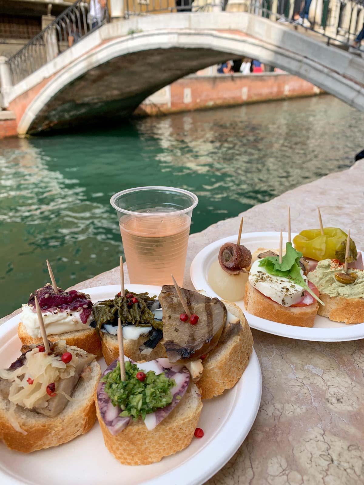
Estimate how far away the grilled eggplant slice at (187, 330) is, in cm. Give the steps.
Edges: (173, 285), (173, 363)
True size ≈ 4.6 cm
Size in pixels = 363 - 285 = 78 px
Focal length ≈ 370 px
Depth = focal length · true size / size in pixels = 370 · 4.6 / 78 = 21.8 cm
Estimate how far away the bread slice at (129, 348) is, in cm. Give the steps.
Edges: (101, 349), (161, 342)
True size ≈ 3.8 cm
Size in pixels = √((161 - 101)² + (349 - 342)²) = 60 px
Depth = focal length · true size / size in pixels = 370 · 3.8 / 60 = 23.4 cm
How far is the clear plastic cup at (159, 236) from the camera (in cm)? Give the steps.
Edges: (153, 186), (153, 285)
True size ≈ 8.3 cm
Size in pixels = 285 - 186 = 99 px
Depth = focal length · true size / size in pixels = 370 · 8.3 / 99 = 31.0 cm
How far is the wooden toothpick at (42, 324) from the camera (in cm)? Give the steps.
Edges: (34, 296), (48, 352)
True size ≈ 3.2 cm
Size in pixels = √((48 - 34)² + (352 - 296)²) = 58 px
Depth = focal length · true size / size in pixels = 370 · 3.2 / 58 = 20.4 cm
